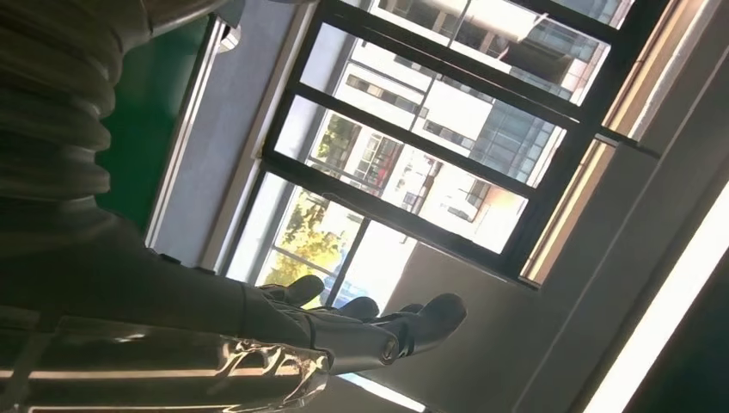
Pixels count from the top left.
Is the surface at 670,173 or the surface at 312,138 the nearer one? The surface at 670,173.
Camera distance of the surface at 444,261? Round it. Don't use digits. Seven feet.
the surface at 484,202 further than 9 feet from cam No.
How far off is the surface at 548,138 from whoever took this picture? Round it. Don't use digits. Seven feet.
